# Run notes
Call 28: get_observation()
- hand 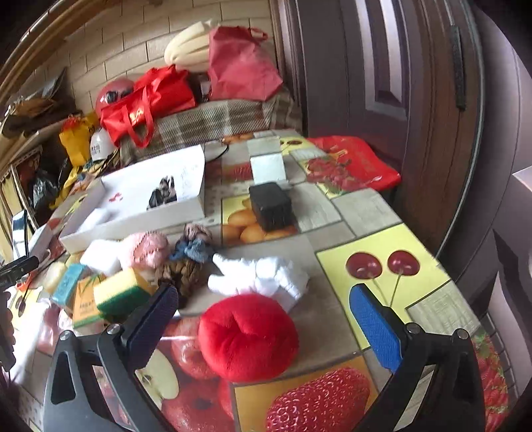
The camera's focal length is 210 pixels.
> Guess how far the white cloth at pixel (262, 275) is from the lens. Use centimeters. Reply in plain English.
The distance between the lens and the white cloth at pixel (262, 275) is 15.6 centimeters.
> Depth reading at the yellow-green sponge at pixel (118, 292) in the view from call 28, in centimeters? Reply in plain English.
The camera is separated from the yellow-green sponge at pixel (118, 292) in the view from call 28 by 15.1 centimeters.
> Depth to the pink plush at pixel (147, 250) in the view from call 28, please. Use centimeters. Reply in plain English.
The camera is separated from the pink plush at pixel (147, 250) in the view from call 28 by 17.8 centimeters.
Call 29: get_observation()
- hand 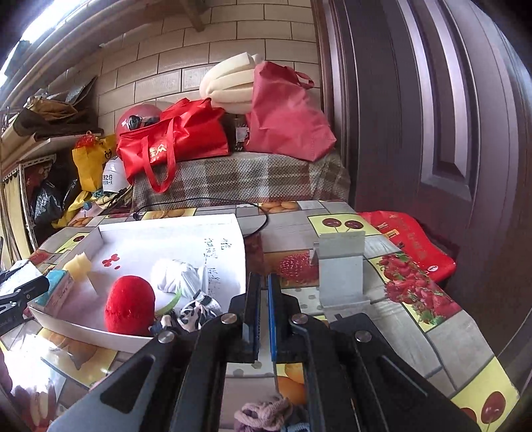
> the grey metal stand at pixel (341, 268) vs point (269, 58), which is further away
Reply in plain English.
Seen from the camera, of the grey metal stand at pixel (341, 268) and point (269, 58) the further one is point (269, 58).
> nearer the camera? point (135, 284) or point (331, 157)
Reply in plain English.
Of point (135, 284) and point (331, 157), nearest the camera position is point (135, 284).
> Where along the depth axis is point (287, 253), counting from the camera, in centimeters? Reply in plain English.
The estimated depth of point (287, 253) from the camera is 31.8 centimeters.
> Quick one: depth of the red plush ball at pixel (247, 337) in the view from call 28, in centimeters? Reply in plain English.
The camera sees the red plush ball at pixel (247, 337) in the view from call 28 at a depth of 11.3 centimeters.
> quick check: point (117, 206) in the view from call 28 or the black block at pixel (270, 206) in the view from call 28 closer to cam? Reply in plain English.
Comparing how far point (117, 206) in the view from call 28 and the black block at pixel (270, 206) in the view from call 28 are from the camera, the nearer is the black block at pixel (270, 206) in the view from call 28.
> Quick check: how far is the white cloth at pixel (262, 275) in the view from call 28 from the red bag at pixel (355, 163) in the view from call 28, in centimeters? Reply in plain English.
The actual distance between the white cloth at pixel (262, 275) in the view from call 28 and the red bag at pixel (355, 163) in the view from call 28 is close to 57.3 centimeters.
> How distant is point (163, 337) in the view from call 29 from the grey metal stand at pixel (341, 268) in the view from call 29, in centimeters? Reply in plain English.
The distance from the grey metal stand at pixel (341, 268) in the view from call 29 to point (163, 337) in the view from call 29 is 20.3 centimeters.
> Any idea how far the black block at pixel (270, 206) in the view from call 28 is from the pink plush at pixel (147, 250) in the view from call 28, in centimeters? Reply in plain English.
The Euclidean distance from the black block at pixel (270, 206) in the view from call 28 to the pink plush at pixel (147, 250) in the view from call 28 measures 14.4 centimeters.
